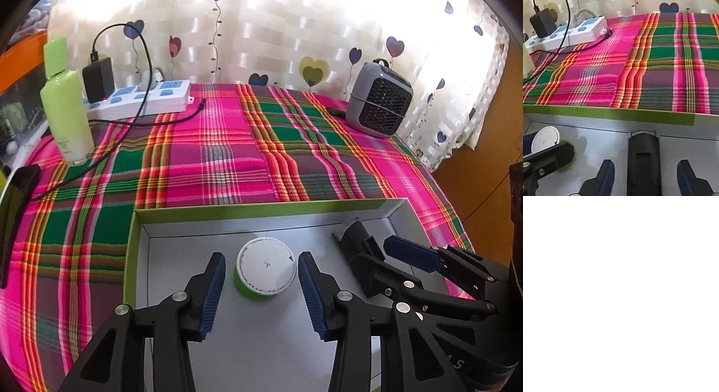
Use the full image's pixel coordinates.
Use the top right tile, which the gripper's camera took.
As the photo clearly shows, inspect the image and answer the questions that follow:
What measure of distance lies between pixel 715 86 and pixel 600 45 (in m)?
0.215

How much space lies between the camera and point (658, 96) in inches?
7.32

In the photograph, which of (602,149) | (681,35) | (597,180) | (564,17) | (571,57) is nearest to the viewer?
(597,180)

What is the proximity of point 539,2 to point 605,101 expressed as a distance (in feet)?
1.543

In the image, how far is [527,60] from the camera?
1.010 ft

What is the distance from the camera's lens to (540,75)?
0.981 ft

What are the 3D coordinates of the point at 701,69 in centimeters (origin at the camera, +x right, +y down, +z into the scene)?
(9.9, -3.8, 20.0)

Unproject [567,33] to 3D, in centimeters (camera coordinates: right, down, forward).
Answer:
(-11.7, -14.0, 34.5)

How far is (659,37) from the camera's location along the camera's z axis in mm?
283

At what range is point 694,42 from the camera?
25.1 centimetres

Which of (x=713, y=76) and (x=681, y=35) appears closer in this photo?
(x=713, y=76)

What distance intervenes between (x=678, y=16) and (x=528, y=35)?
0.472m

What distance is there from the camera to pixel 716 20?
0.298 metres

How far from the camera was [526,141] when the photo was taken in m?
0.149

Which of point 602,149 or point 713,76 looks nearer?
point 602,149

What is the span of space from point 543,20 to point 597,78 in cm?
25.4

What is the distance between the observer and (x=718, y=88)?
0.170 meters
